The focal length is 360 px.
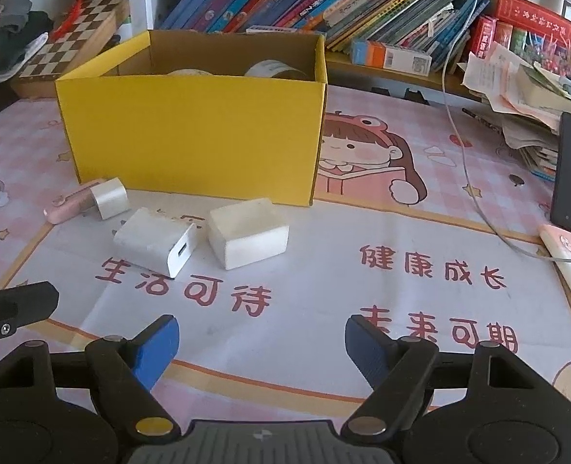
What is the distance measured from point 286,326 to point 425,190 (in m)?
0.229

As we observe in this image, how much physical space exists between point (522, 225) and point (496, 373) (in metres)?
0.343

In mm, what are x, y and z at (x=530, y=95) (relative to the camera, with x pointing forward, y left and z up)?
(396, -348, 191)

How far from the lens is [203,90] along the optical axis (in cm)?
25.8

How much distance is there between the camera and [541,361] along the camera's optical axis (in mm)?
218

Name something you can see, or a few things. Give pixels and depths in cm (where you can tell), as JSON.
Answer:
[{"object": "white cable", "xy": [466, 165]}, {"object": "small white plug", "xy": [108, 198], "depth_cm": 28.6}, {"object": "pink utility knife", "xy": [71, 203], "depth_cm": 29.0}, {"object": "yellow cardboard box", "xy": [194, 131], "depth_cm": 28.3}, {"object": "larger white charger", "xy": [154, 241], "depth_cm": 24.6}, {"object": "white block", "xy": [248, 232], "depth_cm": 25.8}]

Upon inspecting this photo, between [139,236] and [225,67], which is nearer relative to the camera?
[139,236]

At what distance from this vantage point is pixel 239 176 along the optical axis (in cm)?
31.1

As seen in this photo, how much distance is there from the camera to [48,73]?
49.3 cm

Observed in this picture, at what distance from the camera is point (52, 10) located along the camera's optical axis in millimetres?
708

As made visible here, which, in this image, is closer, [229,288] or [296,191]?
[229,288]

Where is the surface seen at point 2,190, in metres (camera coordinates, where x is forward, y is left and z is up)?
(0.320, 0.323, 0.049)

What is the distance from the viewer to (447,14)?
53.9cm

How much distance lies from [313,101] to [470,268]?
0.193m

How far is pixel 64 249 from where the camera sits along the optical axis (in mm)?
267

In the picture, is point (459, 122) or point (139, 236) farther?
point (459, 122)

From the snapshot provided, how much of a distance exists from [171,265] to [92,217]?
11.3cm

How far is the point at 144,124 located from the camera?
28.1 centimetres
